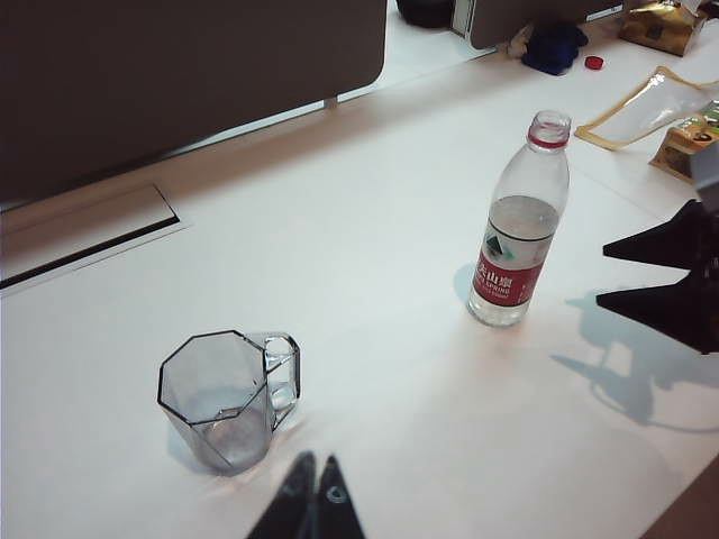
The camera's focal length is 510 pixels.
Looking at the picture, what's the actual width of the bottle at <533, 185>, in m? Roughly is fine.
Around 0.06m across.
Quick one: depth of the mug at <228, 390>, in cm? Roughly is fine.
It's roughly 46cm from the lens.
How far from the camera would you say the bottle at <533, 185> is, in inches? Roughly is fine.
About 17in.
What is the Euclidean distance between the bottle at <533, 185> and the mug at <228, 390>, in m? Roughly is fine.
I get 0.32m.
